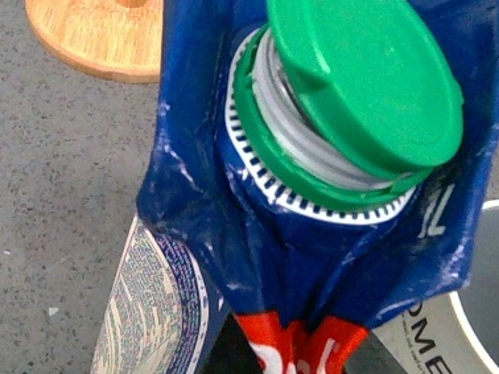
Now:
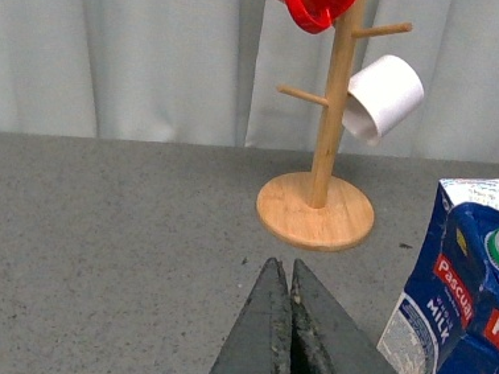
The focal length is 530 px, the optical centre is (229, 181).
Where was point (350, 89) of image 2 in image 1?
out of view
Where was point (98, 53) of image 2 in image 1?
out of view
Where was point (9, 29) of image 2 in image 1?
out of view
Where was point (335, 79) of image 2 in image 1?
out of view
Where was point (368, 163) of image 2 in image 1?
out of view
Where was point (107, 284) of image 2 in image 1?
out of view
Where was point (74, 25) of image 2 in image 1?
out of view
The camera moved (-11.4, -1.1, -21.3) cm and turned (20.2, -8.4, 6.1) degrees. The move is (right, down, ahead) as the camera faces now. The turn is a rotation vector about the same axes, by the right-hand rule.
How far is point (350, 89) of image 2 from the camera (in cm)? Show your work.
In image 1: out of view, so can't triangulate
Depth ≈ 50.7 cm
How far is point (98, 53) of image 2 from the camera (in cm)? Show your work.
In image 1: out of view, so can't triangulate
Depth ≈ 65.4 cm
